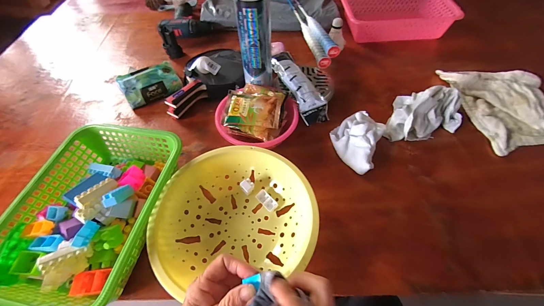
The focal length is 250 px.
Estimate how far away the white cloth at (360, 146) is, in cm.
50.7
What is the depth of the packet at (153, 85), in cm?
61.0
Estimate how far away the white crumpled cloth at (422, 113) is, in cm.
51.8
